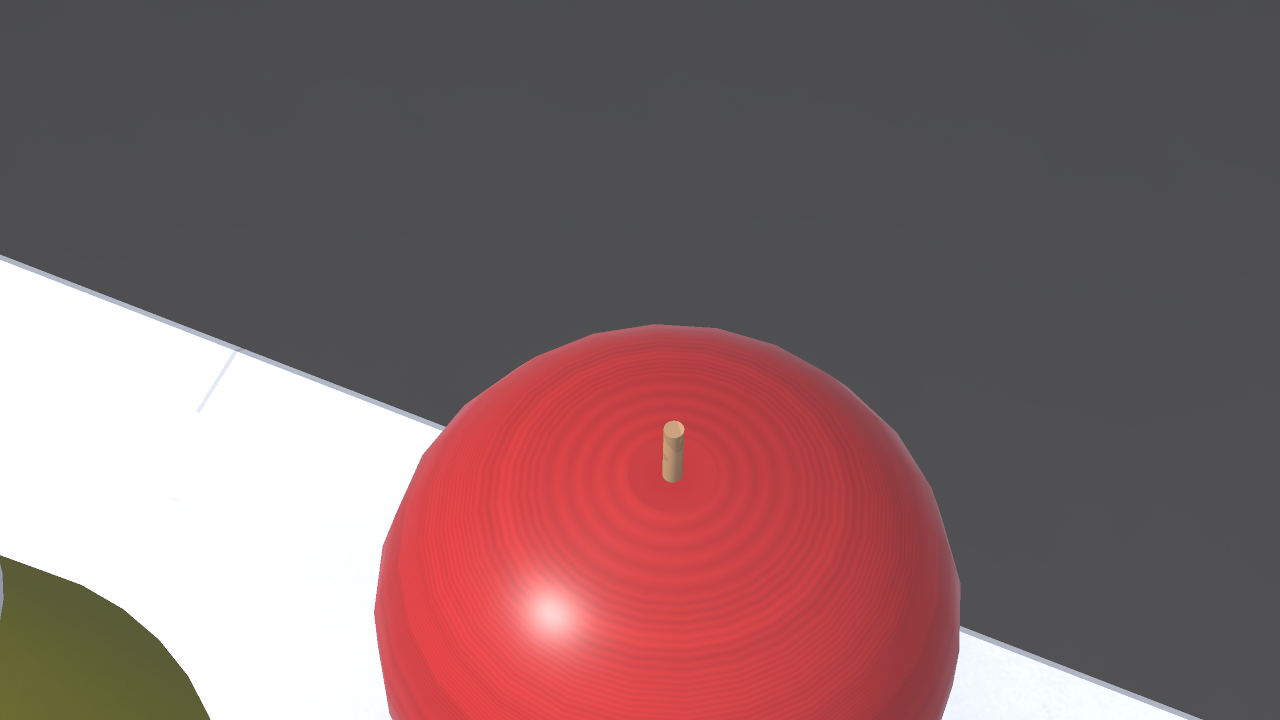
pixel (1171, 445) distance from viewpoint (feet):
4
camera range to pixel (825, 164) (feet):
5
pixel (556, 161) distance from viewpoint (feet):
5
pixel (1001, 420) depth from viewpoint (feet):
4
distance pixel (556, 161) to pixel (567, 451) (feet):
3
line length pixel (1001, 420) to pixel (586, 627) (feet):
3
